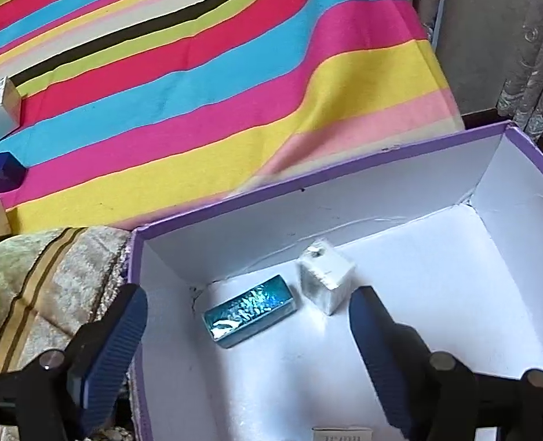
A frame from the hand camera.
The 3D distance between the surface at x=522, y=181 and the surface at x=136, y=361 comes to 30 cm.
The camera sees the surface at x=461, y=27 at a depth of 64 cm.
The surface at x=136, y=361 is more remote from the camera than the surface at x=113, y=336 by 9 cm.
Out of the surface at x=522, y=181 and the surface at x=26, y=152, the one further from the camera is the surface at x=26, y=152.
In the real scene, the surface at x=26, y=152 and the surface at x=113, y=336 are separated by 29 cm, point to point.
